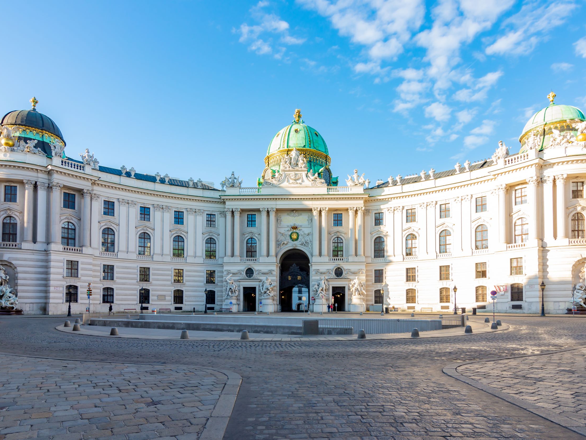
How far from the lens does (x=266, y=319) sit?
32.0 metres

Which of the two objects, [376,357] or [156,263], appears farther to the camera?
[156,263]

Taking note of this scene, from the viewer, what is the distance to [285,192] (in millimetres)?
62189

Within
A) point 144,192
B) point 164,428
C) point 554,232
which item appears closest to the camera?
point 164,428

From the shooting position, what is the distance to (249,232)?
62.9m

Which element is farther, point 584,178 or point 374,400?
point 584,178

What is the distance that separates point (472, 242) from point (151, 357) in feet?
153

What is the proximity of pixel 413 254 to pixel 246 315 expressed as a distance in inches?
954

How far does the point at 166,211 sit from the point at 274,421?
55481 mm

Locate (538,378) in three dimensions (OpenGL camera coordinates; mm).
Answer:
(6029, -3891, -11382)

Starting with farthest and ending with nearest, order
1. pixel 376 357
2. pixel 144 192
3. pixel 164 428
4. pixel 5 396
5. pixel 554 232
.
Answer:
pixel 144 192 → pixel 554 232 → pixel 376 357 → pixel 5 396 → pixel 164 428

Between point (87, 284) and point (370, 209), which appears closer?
point (87, 284)

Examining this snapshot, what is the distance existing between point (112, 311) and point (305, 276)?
2295cm

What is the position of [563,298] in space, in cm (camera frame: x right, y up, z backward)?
(2637, -763, -4509)

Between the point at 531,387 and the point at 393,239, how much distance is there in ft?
168

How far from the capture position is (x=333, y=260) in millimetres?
60492

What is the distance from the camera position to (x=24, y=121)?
54.6m

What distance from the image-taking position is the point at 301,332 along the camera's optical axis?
973 inches

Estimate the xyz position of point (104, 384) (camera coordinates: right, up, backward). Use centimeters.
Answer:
(-415, -361, -1018)

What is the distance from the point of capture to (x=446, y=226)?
57254 mm

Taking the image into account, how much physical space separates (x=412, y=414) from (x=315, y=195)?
54242 millimetres

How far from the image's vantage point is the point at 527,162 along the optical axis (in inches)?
1898

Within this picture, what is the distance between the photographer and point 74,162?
173 feet
